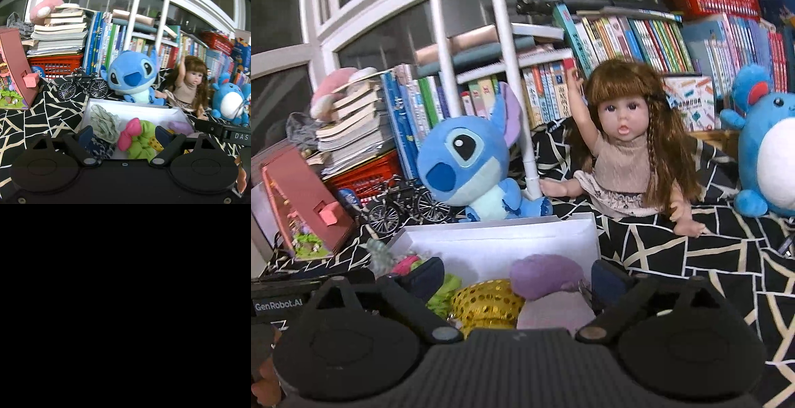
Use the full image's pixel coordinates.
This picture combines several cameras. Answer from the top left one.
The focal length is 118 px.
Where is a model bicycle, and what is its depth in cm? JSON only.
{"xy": [83, 86], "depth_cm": 38.0}
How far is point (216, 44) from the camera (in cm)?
45.8
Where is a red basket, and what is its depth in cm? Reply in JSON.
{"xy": [55, 64], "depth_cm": 34.6}
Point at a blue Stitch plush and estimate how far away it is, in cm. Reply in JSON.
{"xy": [133, 78], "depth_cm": 30.4}
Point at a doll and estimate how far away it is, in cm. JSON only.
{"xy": [189, 87], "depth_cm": 40.0}
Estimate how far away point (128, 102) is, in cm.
34.8
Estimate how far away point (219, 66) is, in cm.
48.7
